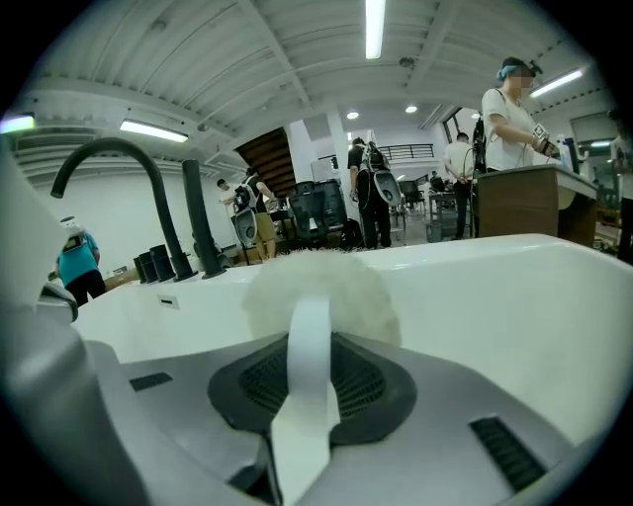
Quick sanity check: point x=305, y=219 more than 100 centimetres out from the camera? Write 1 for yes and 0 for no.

1

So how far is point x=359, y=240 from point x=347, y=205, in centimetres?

64

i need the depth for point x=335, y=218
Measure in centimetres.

277

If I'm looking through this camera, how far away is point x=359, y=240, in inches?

92

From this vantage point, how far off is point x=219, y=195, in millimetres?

3689

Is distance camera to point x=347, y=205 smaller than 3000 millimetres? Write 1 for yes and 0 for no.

1

